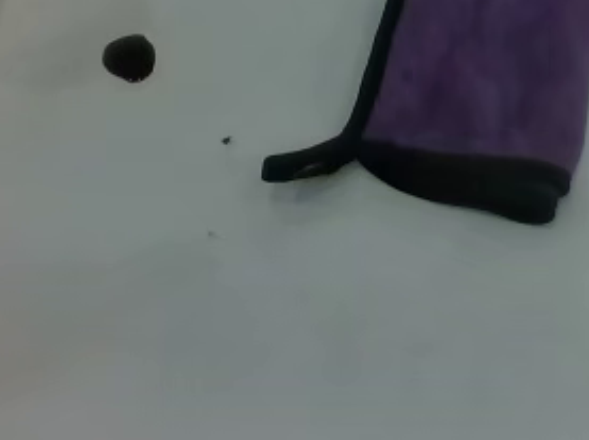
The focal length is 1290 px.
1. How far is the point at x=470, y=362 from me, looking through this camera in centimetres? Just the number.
52.6
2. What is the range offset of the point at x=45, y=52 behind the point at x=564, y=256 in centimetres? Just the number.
10.6
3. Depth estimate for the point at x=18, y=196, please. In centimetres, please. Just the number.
60.6
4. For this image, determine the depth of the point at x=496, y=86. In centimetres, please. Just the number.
58.4
